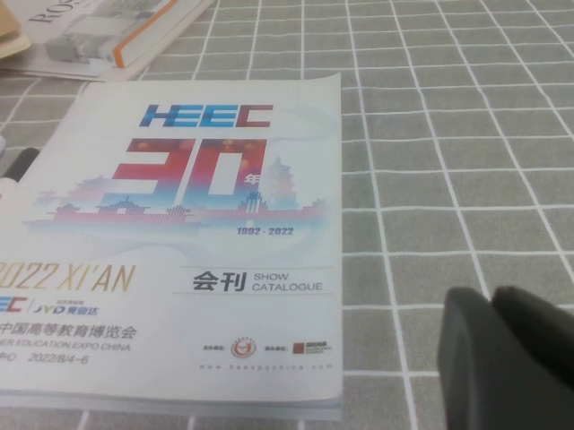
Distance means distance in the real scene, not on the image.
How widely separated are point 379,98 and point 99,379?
0.310 metres

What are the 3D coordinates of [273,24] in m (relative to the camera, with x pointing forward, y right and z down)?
(0.577, -0.006, -0.209)

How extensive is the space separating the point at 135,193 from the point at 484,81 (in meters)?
0.302

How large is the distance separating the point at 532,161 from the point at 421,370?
0.628ft

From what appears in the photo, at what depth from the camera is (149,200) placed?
349mm

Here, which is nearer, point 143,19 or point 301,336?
point 301,336

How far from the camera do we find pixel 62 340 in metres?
0.271

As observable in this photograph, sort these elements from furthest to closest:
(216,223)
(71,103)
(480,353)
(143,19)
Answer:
(143,19), (71,103), (216,223), (480,353)

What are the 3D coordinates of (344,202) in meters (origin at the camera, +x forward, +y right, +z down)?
(0.349, 0.042, -0.012)

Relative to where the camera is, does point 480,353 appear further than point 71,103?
No

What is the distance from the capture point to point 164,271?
11.85 inches

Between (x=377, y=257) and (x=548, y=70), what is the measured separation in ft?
0.907

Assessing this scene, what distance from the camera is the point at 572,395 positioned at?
0.073 m

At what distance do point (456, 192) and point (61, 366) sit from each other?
0.252m

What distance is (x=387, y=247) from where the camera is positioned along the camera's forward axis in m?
0.317

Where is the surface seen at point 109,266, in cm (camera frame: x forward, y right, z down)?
(30.6, -9.6, 2.6)

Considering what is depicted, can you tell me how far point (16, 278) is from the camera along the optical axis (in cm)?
30.4

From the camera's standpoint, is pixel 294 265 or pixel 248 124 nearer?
pixel 294 265

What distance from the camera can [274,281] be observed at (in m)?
0.292

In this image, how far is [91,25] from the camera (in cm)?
55.1

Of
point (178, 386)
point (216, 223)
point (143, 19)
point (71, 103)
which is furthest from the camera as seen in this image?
point (143, 19)

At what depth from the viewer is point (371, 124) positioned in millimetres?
419

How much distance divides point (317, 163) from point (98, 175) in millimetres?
150
